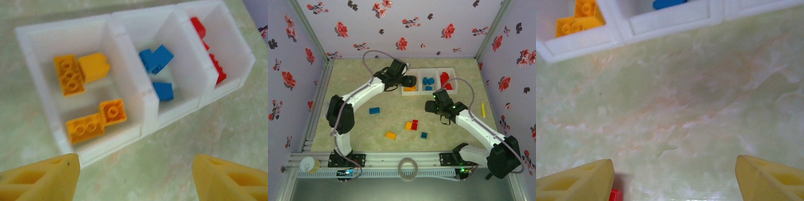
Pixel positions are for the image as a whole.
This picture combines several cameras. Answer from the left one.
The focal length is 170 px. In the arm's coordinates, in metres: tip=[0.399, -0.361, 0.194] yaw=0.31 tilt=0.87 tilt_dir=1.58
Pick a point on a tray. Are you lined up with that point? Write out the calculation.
Tray: at (132, 63)
Spot straight below the gripper: (102, 152)
Gap right in the image ≈ 0.026 m
Gap up in the image ≈ 0.116 m
Image right, in the arm's axes = (cos(yaw), sin(yaw)) = (cos(0.31), sin(0.31)) = (0.952, 0.305)
Image up, in the arm's axes = (-sin(yaw), cos(yaw)) = (-0.305, 0.952)
Move = gap right · image right + gap up · image up = 0.026 · (0.952, 0.305) + 0.116 · (-0.305, 0.952) = (-0.011, 0.118) m
New position = tip + move = (0.399, -0.361) + (-0.011, 0.118) = (0.388, -0.243) m
Length of the move = √((-0.011)² + 0.118²) = 0.119 m
Lined up (within 0.02 m)? 0.119 ≥ 0.02, so no
